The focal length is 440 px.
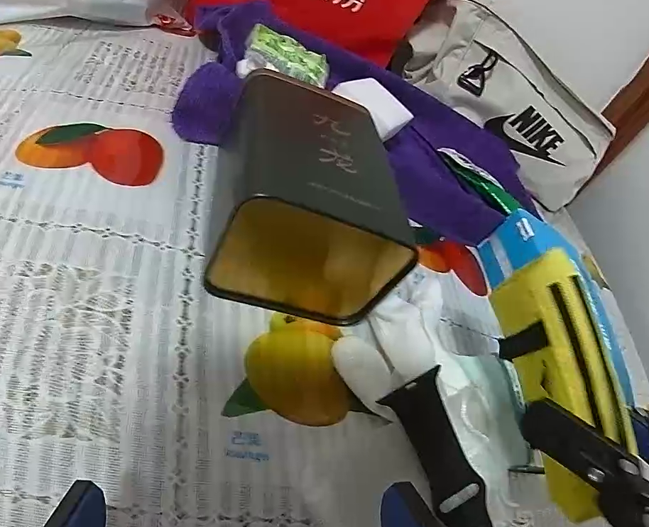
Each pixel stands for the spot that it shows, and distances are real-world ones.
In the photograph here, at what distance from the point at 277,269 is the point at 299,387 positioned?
5.1 centimetres

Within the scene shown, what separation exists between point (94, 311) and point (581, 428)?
19.2cm

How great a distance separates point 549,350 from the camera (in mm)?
158

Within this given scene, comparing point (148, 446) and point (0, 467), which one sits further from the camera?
point (148, 446)

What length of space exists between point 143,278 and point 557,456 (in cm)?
18.2

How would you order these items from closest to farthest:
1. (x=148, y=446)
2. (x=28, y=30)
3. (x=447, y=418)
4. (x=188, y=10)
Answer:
(x=148, y=446)
(x=447, y=418)
(x=28, y=30)
(x=188, y=10)

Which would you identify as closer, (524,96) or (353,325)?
(353,325)

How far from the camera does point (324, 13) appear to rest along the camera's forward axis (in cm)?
41.2

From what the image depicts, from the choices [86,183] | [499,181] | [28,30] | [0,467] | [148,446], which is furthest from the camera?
[499,181]

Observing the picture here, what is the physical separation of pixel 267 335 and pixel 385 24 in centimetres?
40.1

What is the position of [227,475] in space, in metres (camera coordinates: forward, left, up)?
(0.139, 0.033, -0.075)

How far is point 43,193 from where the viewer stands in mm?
180

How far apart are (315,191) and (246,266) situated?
4.3 centimetres

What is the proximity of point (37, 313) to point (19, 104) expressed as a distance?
162 mm

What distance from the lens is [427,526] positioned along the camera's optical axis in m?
0.08

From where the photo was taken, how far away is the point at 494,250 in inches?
13.09

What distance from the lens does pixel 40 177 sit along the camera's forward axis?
18.5cm

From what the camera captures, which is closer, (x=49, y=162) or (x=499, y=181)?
(x=49, y=162)

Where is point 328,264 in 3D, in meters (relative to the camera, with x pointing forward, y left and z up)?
(0.182, -0.002, -0.001)

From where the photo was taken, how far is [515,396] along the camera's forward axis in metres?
0.25

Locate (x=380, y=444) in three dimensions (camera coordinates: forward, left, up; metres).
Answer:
(0.181, -0.027, -0.079)

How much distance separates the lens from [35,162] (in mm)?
189

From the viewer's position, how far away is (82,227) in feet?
0.58
